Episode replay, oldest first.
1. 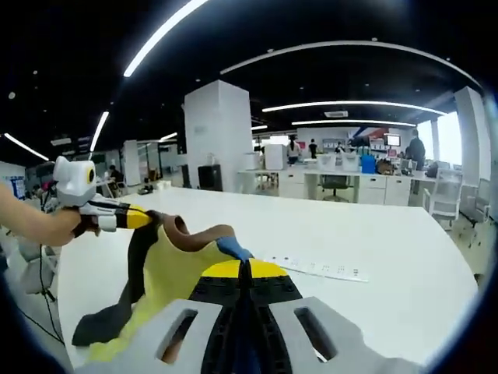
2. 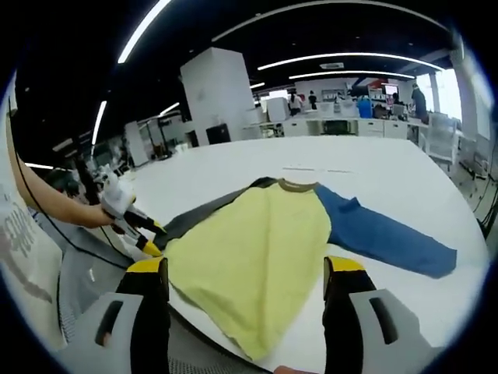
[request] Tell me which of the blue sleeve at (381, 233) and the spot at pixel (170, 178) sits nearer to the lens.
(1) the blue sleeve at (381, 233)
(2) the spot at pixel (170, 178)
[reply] 1
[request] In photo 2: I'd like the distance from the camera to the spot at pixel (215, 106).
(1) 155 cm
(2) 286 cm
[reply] 2
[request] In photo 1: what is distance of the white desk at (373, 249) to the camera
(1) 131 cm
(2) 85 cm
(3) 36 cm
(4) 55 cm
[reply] 3
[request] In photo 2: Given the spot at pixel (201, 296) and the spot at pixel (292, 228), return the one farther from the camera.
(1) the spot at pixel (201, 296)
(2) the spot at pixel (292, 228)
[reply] 2
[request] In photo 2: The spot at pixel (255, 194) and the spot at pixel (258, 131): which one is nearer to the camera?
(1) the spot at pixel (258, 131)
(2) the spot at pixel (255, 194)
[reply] 2
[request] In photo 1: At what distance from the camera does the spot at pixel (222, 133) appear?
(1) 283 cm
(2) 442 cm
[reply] 1
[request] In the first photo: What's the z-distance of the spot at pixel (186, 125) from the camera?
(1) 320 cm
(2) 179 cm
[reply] 1
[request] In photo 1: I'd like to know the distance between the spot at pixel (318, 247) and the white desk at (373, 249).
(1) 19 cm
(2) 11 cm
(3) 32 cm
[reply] 1
